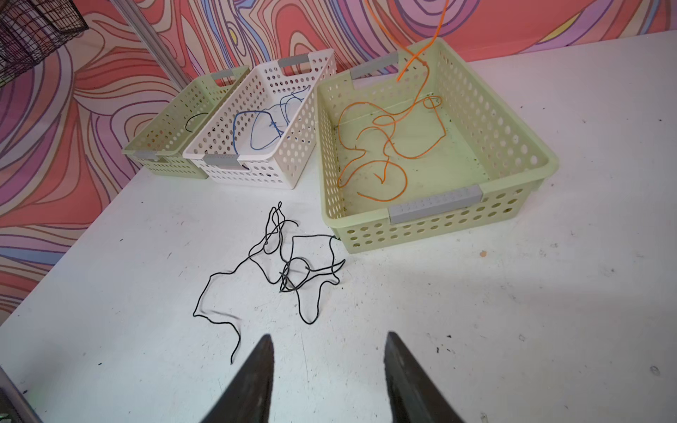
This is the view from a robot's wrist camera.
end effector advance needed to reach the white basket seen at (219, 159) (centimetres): 31
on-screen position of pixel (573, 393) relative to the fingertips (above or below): below
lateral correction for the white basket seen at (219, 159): left
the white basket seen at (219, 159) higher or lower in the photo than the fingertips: higher
